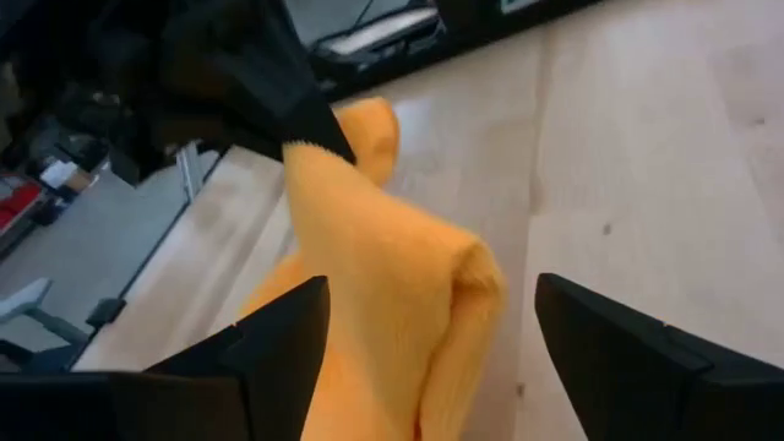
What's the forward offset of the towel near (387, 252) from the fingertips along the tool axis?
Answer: 20 mm.
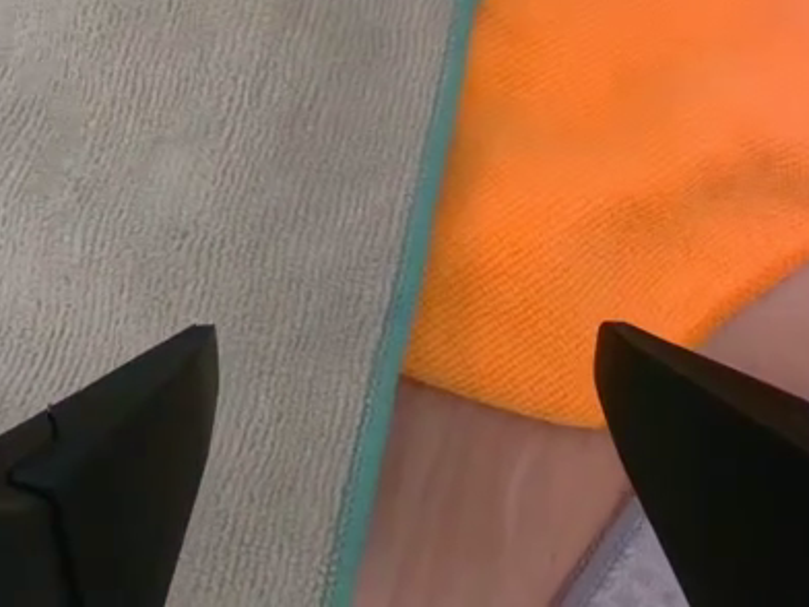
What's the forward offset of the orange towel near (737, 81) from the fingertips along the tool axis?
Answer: 80 mm.
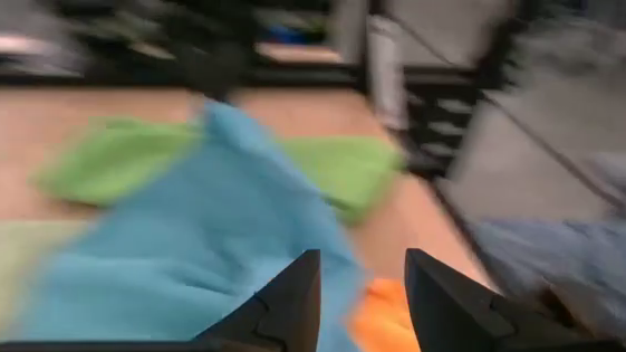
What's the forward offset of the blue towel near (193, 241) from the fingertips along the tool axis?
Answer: 135 mm.
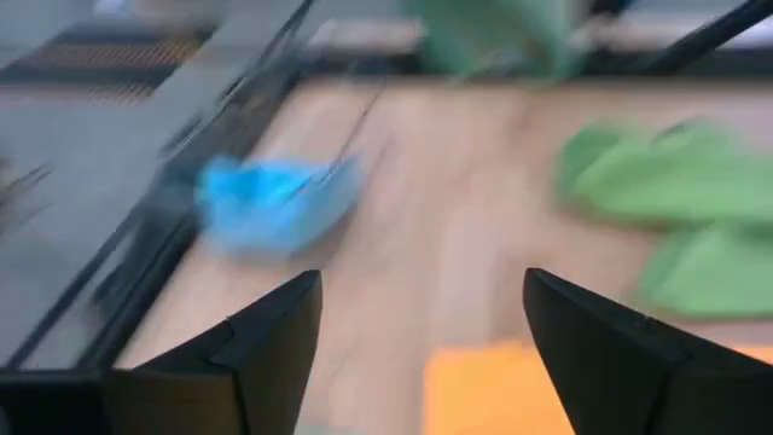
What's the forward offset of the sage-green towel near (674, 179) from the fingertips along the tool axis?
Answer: 246 mm.
